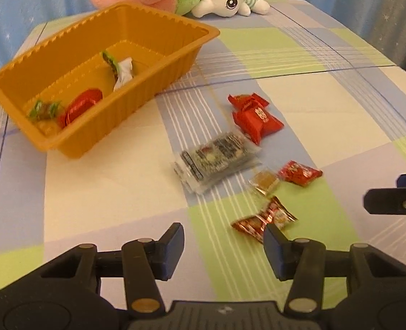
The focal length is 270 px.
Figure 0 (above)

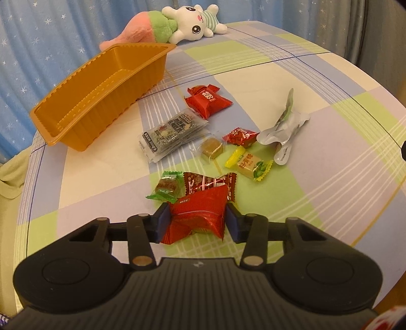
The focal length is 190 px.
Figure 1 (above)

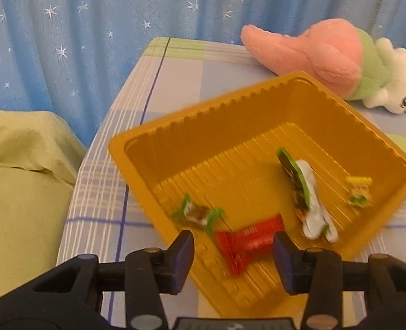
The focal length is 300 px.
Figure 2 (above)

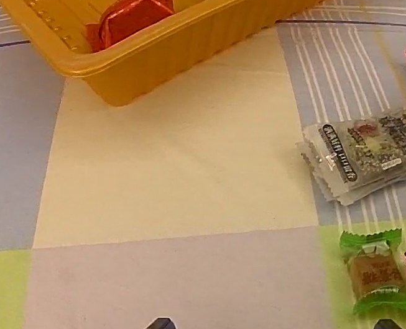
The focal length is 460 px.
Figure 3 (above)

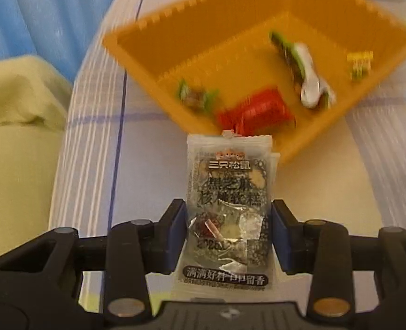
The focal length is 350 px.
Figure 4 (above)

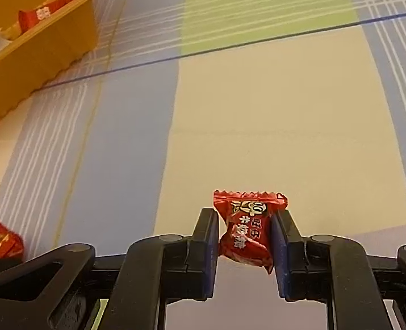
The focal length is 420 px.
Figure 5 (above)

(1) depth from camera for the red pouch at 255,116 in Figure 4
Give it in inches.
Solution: 11.7 inches.
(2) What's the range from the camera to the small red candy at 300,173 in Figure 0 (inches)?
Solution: 10.0 inches.
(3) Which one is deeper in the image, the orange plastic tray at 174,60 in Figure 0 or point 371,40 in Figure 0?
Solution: Point 371,40 in Figure 0.
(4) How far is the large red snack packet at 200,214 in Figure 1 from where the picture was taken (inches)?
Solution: 5.3 inches.
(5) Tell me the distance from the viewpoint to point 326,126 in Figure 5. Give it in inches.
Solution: 10.0 inches.
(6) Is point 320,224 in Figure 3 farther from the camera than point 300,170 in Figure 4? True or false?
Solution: False.
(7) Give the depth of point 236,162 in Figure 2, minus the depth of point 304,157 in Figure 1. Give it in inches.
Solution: 6.0 inches.
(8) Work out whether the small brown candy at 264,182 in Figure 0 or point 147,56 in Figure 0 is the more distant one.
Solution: Point 147,56 in Figure 0.
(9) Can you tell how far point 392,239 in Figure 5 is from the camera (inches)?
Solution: 7.9 inches.
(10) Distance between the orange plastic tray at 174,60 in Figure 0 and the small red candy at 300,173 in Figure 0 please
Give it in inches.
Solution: 7.3 inches.
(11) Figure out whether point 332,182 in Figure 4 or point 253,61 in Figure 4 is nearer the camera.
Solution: Point 332,182 in Figure 4.
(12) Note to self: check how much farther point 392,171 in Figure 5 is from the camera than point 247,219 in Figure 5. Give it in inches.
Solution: 2.9 inches.
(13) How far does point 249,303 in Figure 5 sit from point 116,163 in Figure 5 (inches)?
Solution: 5.4 inches.
